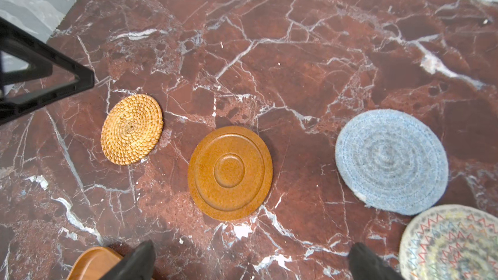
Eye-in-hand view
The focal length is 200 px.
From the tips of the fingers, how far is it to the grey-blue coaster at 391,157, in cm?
19.9 centimetres.
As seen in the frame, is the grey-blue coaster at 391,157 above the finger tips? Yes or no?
Yes.
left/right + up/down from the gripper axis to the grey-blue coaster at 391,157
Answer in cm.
15.7 centimetres to the right, 2.6 centimetres down.
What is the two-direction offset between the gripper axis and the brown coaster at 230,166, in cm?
2.1 centimetres to the left, 5.4 centimetres down.
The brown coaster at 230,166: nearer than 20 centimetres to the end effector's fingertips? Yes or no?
Yes.
